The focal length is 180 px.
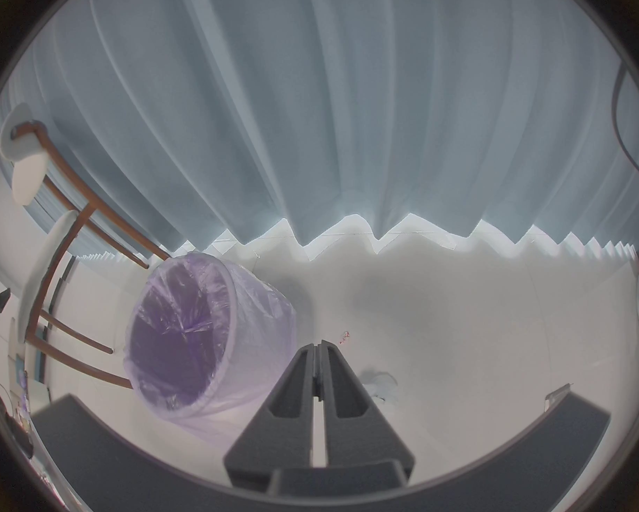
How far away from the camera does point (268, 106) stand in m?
0.232

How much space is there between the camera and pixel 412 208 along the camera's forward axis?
0.421m

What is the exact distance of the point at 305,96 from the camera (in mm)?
236

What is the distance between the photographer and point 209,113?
25.8cm

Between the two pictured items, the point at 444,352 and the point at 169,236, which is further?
the point at 169,236

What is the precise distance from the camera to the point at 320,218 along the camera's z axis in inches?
17.80

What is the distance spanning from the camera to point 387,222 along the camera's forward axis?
429 mm

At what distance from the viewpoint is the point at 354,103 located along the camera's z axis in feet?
0.817

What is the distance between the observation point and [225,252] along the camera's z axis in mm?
566

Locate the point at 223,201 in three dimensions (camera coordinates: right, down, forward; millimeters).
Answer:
(-240, -137, 409)

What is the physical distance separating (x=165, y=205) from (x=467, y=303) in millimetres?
810

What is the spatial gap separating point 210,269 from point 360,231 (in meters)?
0.376

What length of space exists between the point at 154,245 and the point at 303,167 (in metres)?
0.502

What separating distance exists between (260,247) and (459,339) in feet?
1.861

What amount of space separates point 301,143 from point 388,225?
281 mm

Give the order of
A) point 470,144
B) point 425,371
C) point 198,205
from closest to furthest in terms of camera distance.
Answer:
point 470,144 → point 425,371 → point 198,205

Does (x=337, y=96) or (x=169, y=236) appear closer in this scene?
(x=337, y=96)

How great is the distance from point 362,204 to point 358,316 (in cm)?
27.1

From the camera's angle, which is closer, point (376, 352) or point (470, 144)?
point (470, 144)

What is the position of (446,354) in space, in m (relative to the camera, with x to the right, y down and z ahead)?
(0.255, 0.198, 0.288)

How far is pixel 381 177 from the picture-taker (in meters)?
0.325

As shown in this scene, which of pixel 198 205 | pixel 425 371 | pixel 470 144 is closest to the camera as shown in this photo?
pixel 470 144

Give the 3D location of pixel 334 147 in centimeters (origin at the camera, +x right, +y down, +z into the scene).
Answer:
(3.0, -22.1, 33.5)
